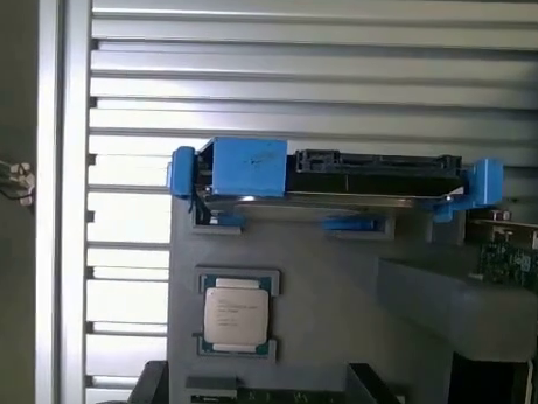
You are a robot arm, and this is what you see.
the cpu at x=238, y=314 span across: 4.3 cm
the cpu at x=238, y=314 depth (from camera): 30.6 cm
